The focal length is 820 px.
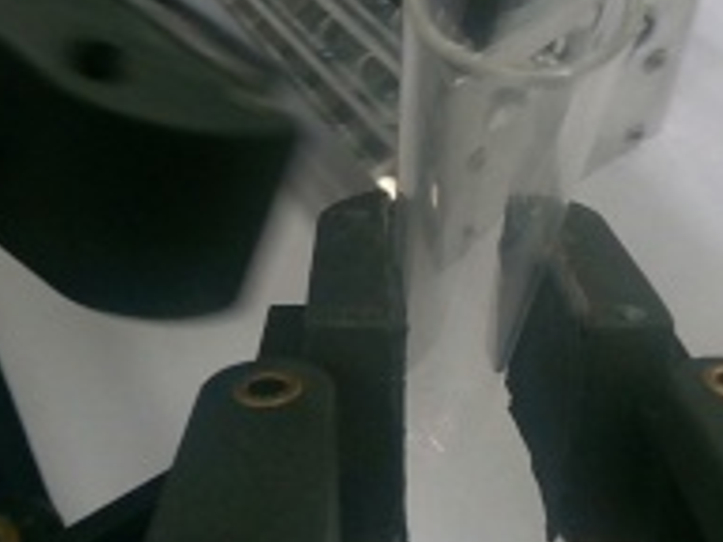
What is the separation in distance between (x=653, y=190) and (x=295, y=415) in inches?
8.74

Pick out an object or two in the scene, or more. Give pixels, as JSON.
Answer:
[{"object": "clear test tube", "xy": [502, 175]}]

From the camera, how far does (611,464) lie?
0.264 feet

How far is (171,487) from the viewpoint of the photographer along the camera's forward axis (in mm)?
62

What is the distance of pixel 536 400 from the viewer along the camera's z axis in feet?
0.293

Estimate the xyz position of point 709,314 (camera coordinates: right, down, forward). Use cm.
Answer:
(10.2, 1.3, 23.5)

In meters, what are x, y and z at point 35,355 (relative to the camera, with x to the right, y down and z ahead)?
(-0.098, 0.026, 0.250)

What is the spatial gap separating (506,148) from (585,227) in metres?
0.028

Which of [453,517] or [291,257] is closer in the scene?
[453,517]

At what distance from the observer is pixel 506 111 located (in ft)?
0.219

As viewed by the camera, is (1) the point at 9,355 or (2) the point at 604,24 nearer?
(2) the point at 604,24

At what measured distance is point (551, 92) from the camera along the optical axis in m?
0.065

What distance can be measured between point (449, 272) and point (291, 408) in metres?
0.023

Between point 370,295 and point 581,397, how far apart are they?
0.023 m

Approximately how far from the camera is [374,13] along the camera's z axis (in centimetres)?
21.4

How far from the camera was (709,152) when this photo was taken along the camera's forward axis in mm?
272

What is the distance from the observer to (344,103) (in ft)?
0.812

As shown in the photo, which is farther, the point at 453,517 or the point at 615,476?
the point at 453,517
